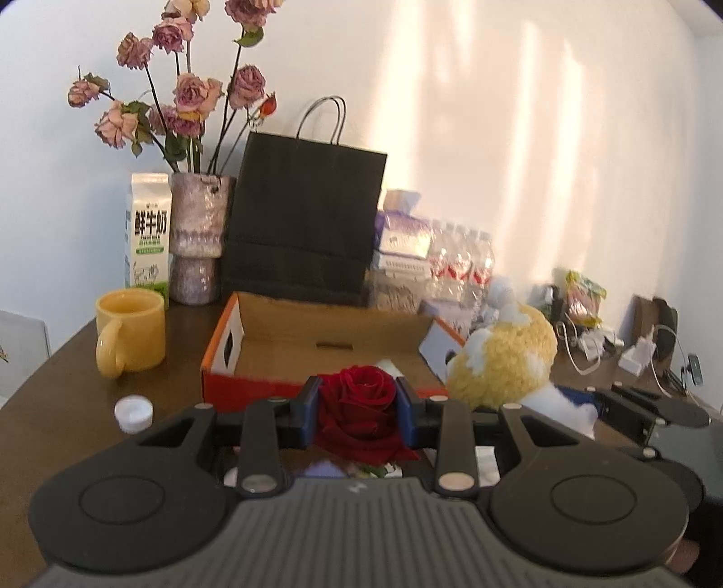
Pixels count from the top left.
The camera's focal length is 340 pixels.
As the crow flies, the surface at x=375, y=17 to the surface at x=247, y=81 is 39.3 cm.
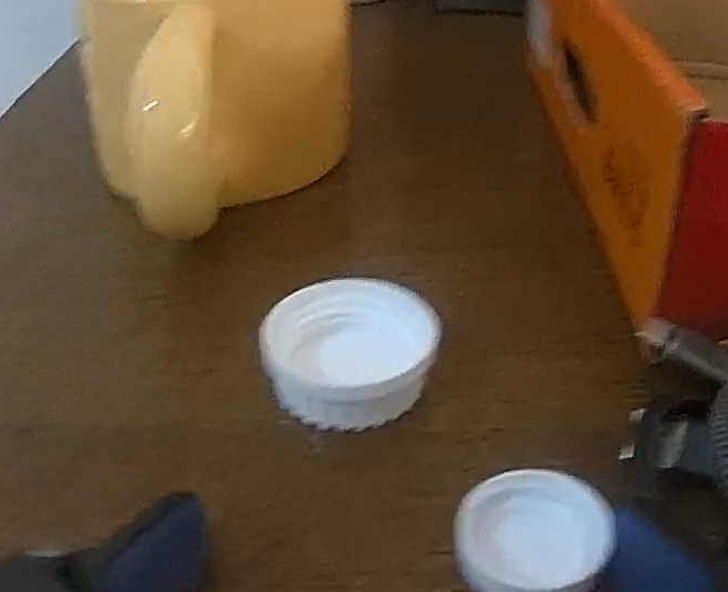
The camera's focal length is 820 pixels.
As the crow flies, the surface at x=185, y=86 to the surface at x=118, y=237 is 7.3 cm.
